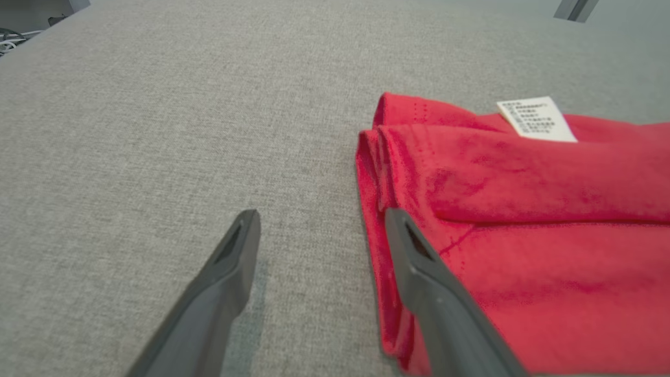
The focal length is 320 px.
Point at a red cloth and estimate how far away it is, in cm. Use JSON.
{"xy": [586, 232], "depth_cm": 12.3}
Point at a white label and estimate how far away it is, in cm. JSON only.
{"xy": [534, 115], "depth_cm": 14.3}
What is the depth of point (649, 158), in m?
0.133
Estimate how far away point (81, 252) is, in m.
0.119
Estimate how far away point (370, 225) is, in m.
0.121
